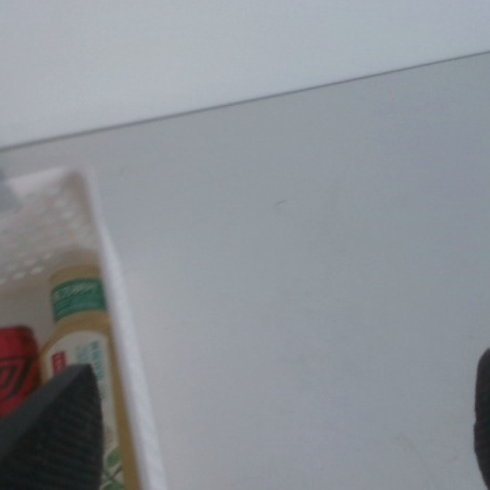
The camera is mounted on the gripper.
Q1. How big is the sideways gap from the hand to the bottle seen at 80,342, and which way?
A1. Left 14.1 cm.

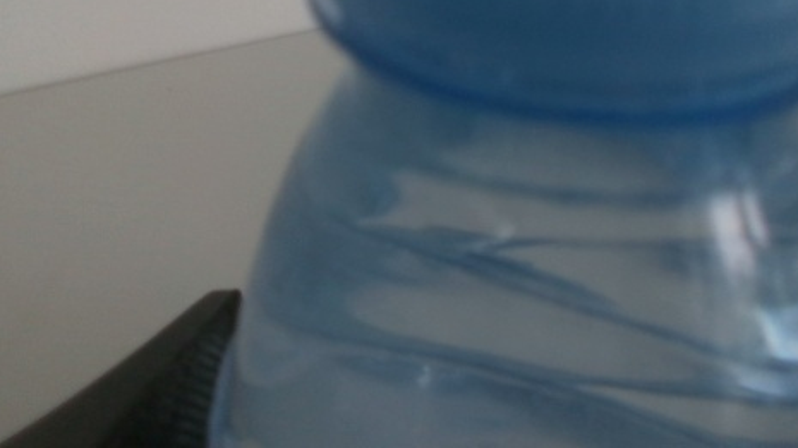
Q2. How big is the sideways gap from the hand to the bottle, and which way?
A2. Right 2.5 cm.

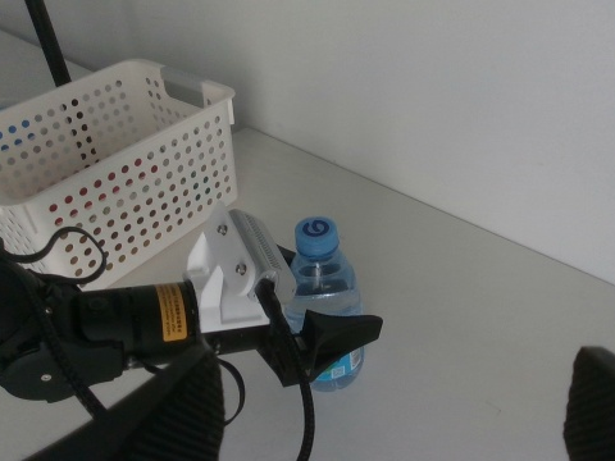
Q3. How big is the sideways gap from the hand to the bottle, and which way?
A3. Left 4.0 cm.

